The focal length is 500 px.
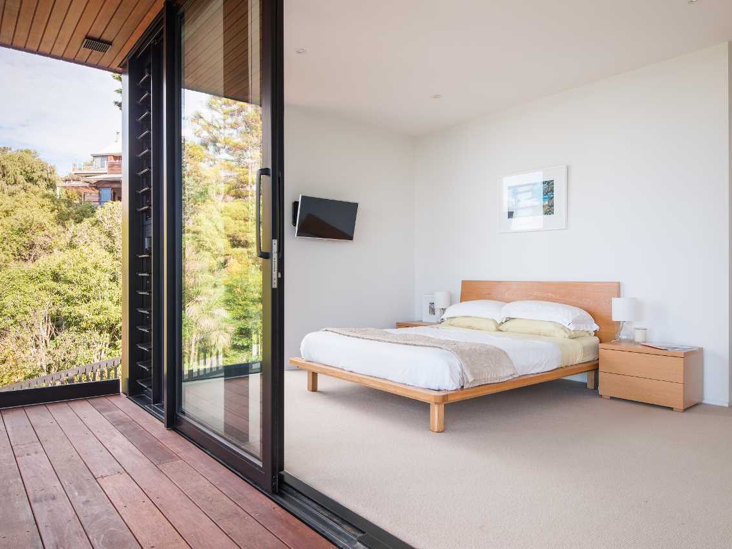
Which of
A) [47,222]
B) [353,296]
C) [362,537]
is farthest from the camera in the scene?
[353,296]

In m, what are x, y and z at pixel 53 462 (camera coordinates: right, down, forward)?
(-1.59, 0.96, 2.57)

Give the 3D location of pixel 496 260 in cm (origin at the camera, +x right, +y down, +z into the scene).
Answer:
(145, -15, 547)

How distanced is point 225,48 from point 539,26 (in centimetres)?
231

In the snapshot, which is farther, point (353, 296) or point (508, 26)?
point (353, 296)

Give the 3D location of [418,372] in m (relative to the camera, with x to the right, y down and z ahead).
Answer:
(0.35, 0.65, 3.27)

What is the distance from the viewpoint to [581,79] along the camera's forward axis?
456cm

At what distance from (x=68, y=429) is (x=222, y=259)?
1.60 meters

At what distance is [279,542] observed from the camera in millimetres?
1755

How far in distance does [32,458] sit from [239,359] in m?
1.24

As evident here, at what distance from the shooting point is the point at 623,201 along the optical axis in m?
4.43

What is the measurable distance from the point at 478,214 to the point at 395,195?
1.18 metres

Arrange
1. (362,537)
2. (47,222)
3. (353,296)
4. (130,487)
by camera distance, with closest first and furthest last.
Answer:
(362,537), (130,487), (47,222), (353,296)

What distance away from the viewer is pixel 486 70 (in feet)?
14.4

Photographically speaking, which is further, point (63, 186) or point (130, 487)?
point (63, 186)

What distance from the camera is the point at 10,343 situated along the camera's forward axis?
4.28 m

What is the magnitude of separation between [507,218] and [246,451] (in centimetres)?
389

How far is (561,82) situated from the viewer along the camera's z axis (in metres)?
4.63

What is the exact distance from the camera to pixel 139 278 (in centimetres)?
391

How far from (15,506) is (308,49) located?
11.5 feet

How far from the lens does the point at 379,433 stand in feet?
10.3

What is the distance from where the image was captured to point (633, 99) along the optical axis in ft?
14.3
